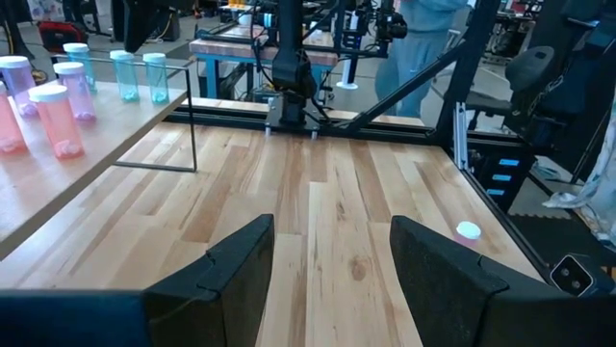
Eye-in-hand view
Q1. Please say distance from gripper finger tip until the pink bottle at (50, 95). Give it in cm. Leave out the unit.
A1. 29.2

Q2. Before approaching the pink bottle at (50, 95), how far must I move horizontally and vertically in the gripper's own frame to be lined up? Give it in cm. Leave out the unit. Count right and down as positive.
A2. [-23.3, -3.0]

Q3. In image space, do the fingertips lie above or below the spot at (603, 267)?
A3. above

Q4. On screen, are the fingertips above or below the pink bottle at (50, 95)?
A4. below

